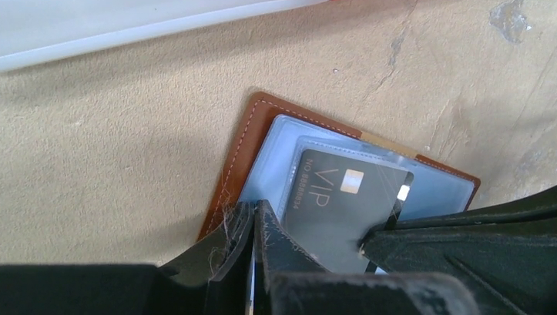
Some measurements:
depth from camera for the point at column 555, row 290
Round it. Write numbers in words. Answer: thirteen centimetres
depth from camera for the point at column 429, row 163
Round it. Write numbers in words. Answer: twenty centimetres
depth from camera for the point at column 516, row 55
Round it. Write numbers in words. Answer: twenty centimetres
depth from camera for the point at column 97, row 137
Round it. Write numbers in words. Answer: twelve centimetres
depth from camera for the point at column 334, row 68
Round it. Write numbers in words. Answer: fifteen centimetres
depth from camera for the point at column 188, row 63
Round it. Write numbers in words. Answer: thirteen centimetres
